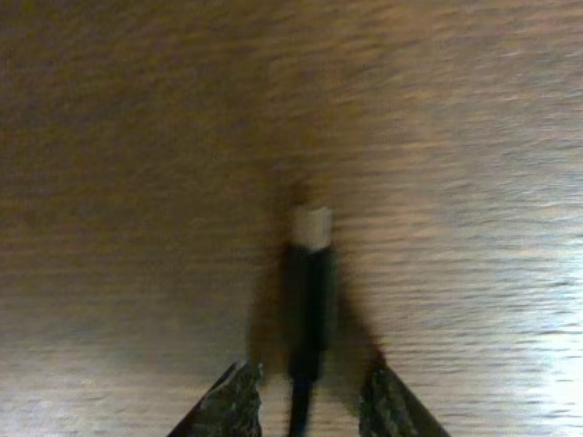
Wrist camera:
<question>What's the z-distance of the spot at (78, 269) from the camera (cm)?</question>
<answer>10.1</answer>
<question>From where the camera stands, is the spot at (141, 269) or the spot at (512, 113) closer?</question>
<answer>spot at (512, 113)</answer>
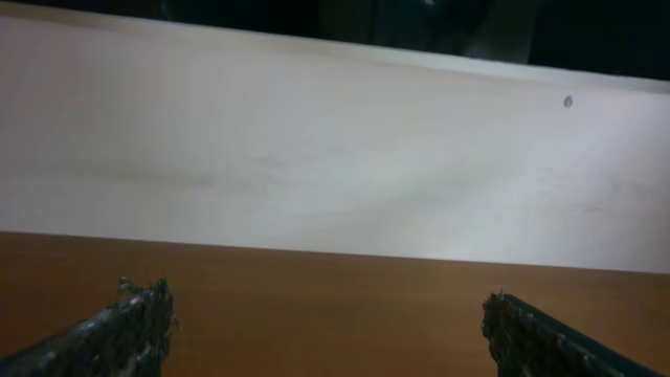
<question>What's the z-distance of the spot at (528, 348) from the camera (cm)?</question>
<answer>8.0</answer>
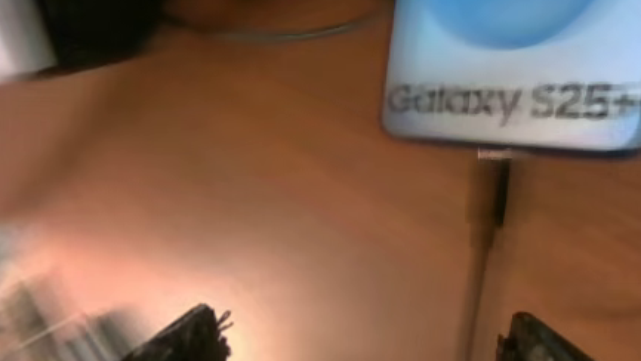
<question>What's the z-distance of the spot at (301, 169) from the camera (cm)?</question>
<answer>50.4</answer>
